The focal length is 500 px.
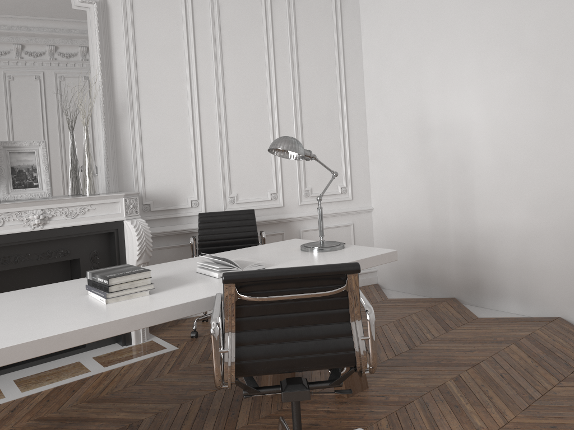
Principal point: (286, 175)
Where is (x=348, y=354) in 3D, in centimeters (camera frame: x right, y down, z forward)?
(22, 65, 178)

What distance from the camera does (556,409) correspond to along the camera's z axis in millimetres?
2416

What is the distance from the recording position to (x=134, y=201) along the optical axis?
378 centimetres

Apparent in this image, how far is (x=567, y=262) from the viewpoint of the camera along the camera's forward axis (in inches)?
145

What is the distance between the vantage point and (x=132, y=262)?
3676 millimetres

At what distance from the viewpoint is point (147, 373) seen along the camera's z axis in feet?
10.4

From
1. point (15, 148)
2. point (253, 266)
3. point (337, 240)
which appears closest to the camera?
point (253, 266)

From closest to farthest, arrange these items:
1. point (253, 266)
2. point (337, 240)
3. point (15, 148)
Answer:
point (253, 266) < point (15, 148) < point (337, 240)

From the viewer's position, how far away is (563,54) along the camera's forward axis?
3.62 metres

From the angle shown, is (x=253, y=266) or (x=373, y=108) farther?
(x=373, y=108)

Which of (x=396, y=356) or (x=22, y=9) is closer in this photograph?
(x=396, y=356)

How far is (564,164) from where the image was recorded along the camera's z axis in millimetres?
3660

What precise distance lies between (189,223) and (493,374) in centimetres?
264

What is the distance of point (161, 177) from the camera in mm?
4261

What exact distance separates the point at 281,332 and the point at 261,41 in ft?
11.2

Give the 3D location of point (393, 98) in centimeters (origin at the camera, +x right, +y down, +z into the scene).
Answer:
(104, -75, 482)

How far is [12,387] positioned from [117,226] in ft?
3.94

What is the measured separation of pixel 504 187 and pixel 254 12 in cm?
269

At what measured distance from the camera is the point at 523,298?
395 centimetres

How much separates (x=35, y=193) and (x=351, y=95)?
3026mm

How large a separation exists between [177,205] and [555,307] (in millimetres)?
3130

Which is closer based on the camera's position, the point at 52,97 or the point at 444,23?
the point at 52,97

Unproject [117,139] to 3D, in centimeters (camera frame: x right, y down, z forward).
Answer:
(-141, -30, 412)
